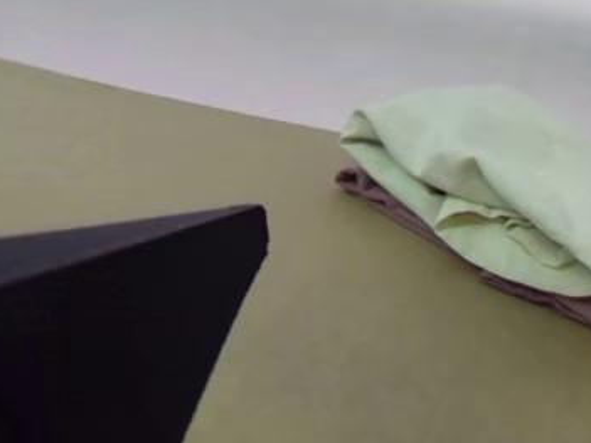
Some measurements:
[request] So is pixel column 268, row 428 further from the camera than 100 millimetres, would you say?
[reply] Yes
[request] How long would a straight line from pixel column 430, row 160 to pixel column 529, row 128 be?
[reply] 10.2 centimetres
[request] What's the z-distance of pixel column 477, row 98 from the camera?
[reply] 45.5 centimetres
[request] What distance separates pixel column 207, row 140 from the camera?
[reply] 52.2 centimetres
